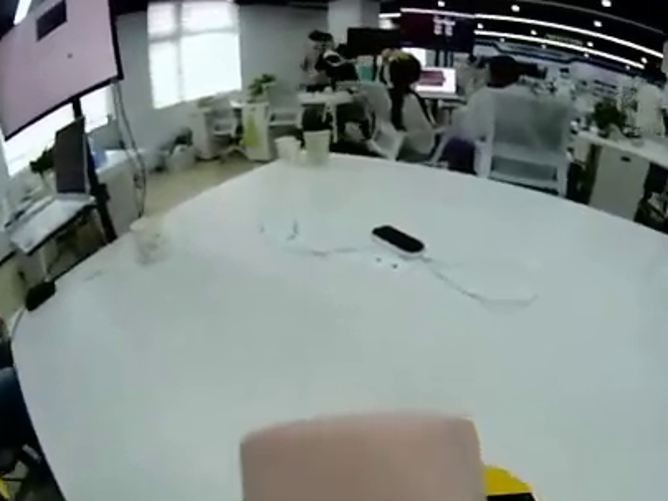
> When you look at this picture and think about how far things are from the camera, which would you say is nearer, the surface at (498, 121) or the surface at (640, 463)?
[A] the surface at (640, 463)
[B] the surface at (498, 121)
A
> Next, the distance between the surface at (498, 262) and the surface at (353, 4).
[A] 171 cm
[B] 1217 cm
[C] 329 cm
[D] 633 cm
D
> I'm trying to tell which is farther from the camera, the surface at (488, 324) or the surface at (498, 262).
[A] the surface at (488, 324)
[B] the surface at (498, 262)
B
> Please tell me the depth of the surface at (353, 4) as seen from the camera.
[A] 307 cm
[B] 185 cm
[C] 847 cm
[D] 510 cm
D
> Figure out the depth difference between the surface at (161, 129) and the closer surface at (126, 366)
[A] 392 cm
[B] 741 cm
A
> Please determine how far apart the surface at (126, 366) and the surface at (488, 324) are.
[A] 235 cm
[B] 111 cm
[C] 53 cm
C
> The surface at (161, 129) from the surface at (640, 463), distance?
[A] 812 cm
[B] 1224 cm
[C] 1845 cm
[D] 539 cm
D
